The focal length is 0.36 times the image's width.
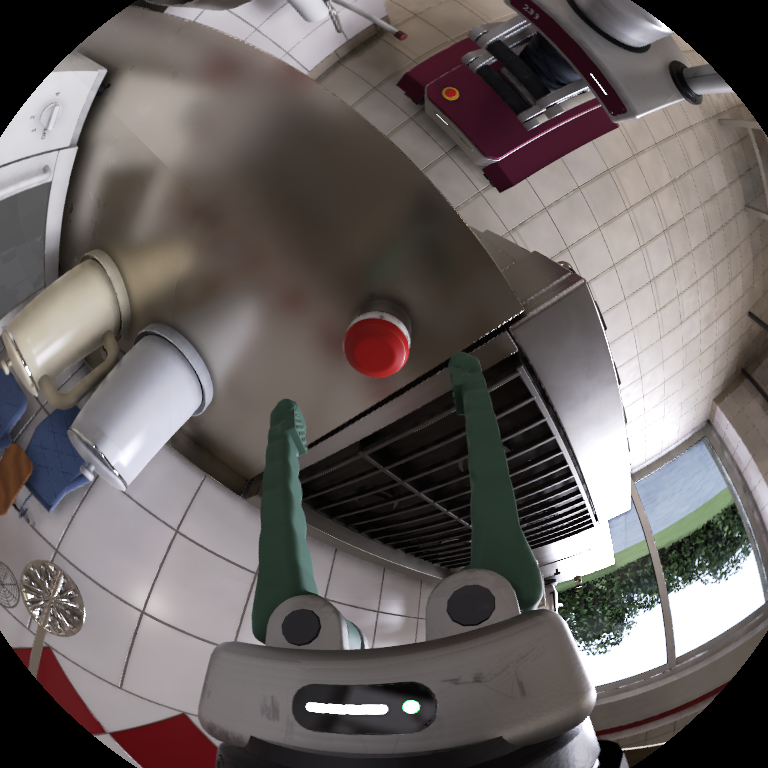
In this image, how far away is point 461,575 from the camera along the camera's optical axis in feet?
0.149

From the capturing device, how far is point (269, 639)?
1.44 inches

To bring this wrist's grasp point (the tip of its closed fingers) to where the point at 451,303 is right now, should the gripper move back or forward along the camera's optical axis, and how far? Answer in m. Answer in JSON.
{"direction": "forward", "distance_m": 0.094}

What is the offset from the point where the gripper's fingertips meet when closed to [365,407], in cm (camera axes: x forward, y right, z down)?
(19.8, -1.9, 2.6)

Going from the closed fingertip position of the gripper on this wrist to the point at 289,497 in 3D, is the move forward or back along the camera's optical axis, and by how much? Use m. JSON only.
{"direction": "back", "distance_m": 0.086}

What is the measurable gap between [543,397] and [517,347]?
12.2 cm

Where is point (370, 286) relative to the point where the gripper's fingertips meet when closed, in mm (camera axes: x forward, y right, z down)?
(94, -8, -104)

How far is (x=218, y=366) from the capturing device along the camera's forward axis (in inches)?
14.25

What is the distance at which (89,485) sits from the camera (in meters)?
0.279

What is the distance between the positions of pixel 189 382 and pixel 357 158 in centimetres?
36.7

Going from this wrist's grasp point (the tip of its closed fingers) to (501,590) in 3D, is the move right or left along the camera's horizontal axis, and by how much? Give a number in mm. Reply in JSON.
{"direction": "right", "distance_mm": 29}

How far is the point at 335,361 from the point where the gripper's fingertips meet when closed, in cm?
16.9

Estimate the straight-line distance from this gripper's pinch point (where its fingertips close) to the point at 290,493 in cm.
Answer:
9.4

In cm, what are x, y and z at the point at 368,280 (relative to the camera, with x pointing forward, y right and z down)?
(26.3, -1.6, -10.4)

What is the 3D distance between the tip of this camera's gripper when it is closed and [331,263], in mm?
159

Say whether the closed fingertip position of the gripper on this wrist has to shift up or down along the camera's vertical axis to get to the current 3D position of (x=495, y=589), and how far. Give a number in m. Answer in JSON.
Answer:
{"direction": "down", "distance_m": 0.034}

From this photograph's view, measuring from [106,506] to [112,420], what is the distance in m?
0.280

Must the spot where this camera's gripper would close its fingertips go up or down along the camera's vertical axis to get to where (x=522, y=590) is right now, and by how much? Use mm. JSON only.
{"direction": "down", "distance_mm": 36}

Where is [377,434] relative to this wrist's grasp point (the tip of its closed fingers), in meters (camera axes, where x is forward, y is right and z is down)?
(0.270, -0.005, 0.077)

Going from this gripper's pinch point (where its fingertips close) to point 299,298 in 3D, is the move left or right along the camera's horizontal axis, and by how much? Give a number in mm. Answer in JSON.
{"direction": "left", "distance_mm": 87}
